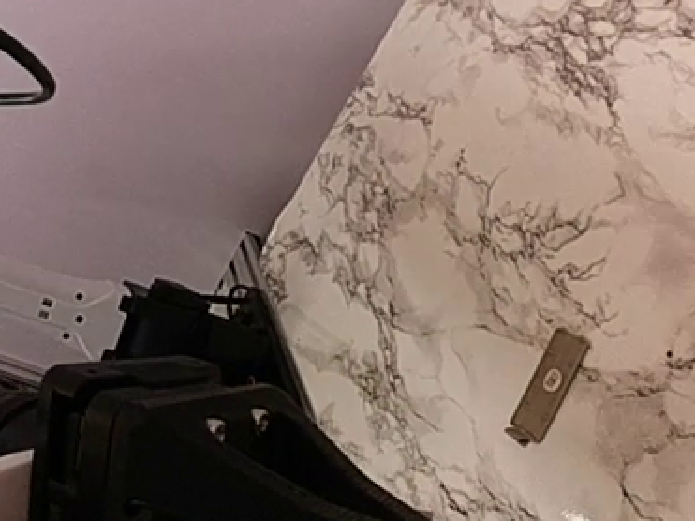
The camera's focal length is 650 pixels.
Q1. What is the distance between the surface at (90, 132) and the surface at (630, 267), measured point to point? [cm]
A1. 58.0 centimetres.

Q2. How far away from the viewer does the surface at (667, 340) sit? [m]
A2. 0.258 metres.

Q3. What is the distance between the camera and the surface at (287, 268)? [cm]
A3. 63.6 centimetres.

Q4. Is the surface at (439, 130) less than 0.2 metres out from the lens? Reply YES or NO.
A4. NO.

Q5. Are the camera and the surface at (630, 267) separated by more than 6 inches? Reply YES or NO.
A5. YES.

